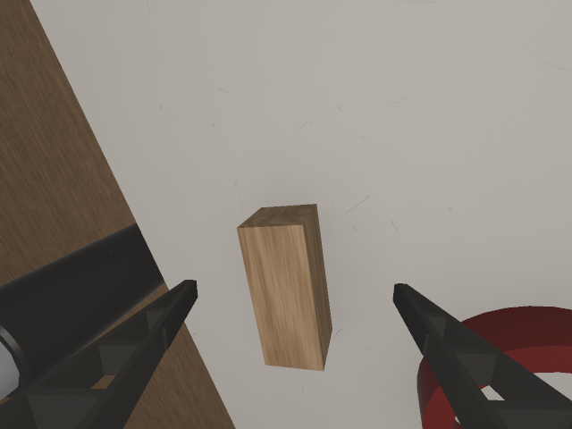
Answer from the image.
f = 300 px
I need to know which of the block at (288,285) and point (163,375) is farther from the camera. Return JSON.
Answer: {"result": "point (163,375)"}
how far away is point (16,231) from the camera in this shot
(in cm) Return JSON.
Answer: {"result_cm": 150.9}
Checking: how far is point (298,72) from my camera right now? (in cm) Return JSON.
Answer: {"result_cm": 12.6}
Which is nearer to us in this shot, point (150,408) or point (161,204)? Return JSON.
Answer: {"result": "point (161,204)"}
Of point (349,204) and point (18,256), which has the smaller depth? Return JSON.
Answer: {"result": "point (349,204)"}
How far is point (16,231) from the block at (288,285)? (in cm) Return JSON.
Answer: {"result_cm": 193.5}
